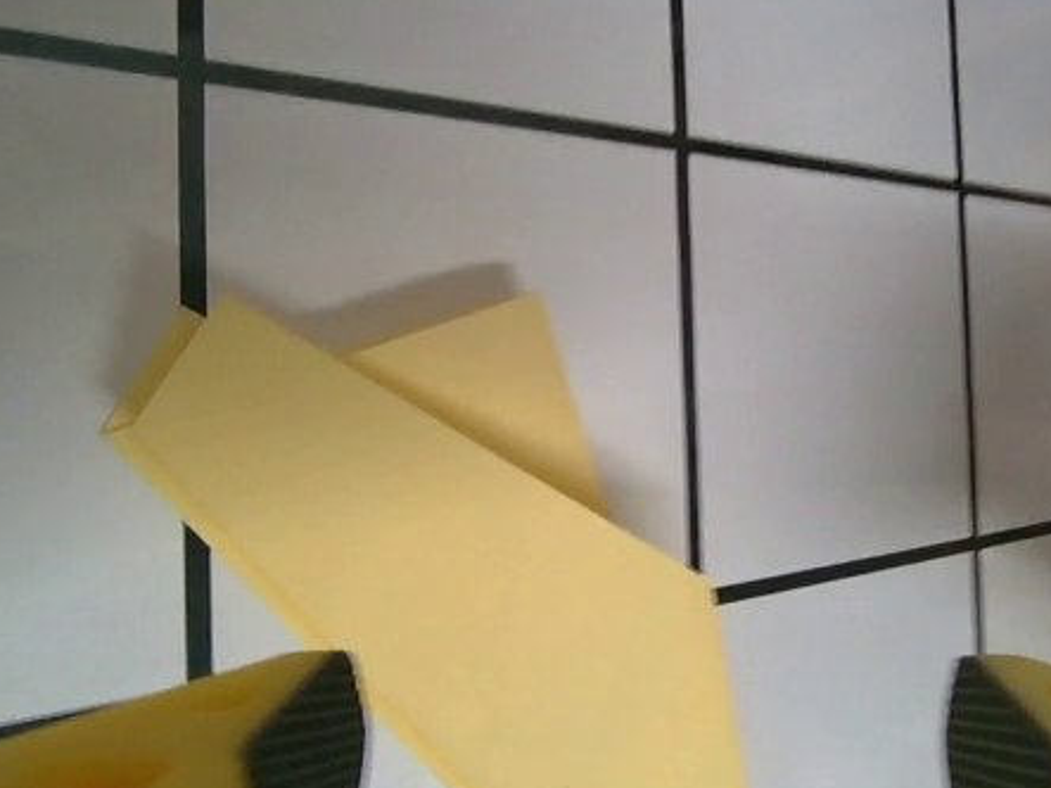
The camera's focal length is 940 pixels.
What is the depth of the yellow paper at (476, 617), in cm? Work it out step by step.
Physical size ≈ 4.9 cm
Endpoints: (380, 712), (585, 511)
Size in pixels = √((585 - 380)² + (712 - 511)²) = 287 px
Distance = focal length × physical size / size in pixels = 940 × 4.9 / 287 = 16.0 cm
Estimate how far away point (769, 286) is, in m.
0.220
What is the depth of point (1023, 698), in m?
0.083
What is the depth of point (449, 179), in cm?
17.5
